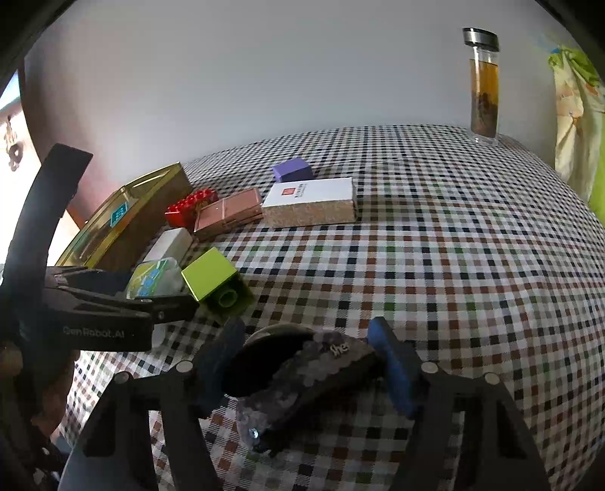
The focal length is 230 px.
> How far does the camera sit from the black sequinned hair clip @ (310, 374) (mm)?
82 mm
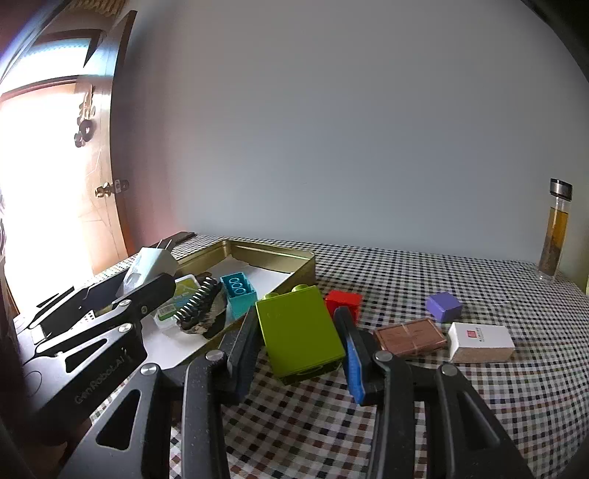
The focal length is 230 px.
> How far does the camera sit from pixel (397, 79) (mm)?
325 mm
